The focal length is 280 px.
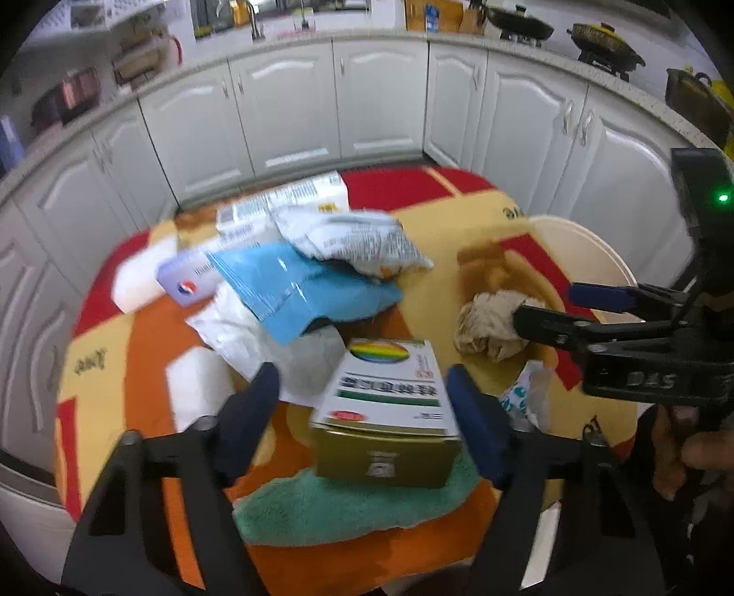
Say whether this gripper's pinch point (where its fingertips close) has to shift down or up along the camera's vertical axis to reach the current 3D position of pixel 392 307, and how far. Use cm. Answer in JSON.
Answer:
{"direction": "up", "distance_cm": 2.9}

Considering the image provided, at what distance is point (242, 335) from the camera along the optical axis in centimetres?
16.5

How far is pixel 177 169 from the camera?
3.562 feet

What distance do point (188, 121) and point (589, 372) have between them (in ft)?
4.890

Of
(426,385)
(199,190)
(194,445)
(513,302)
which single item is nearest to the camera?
(194,445)

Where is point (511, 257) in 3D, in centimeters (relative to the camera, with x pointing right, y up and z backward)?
(14.6, 4.2, -25.0)

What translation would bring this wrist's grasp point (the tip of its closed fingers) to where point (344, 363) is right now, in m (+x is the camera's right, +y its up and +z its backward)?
(-0.009, 0.003, -0.007)

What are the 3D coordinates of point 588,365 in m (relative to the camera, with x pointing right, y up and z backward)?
(0.089, -0.026, -0.083)

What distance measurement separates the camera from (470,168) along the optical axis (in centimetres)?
107.5

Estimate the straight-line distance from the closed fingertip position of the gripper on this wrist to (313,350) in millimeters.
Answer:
46

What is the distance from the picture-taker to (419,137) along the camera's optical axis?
1363 millimetres

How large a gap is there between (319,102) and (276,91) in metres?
0.212

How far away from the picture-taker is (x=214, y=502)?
1.73 inches

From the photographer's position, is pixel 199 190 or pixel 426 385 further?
pixel 199 190

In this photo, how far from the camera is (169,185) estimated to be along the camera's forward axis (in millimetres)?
1119

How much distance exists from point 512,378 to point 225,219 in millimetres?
263

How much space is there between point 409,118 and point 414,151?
210mm

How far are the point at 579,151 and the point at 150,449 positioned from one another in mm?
919

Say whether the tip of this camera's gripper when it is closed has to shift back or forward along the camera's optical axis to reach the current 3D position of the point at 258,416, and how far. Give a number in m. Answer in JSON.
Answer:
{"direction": "back", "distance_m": 0.046}

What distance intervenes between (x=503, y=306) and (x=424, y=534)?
0.152m

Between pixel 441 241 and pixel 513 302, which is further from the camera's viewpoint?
pixel 441 241

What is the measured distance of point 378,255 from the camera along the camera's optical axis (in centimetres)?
19.0

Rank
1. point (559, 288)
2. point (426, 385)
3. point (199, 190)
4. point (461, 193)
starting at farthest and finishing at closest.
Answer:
point (199, 190) > point (461, 193) > point (559, 288) > point (426, 385)

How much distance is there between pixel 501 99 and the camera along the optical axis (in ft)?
2.353

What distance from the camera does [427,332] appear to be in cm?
20.5

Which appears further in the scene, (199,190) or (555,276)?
(199,190)

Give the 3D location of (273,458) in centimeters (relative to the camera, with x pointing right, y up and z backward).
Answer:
(-5.6, -9.9, -15.1)
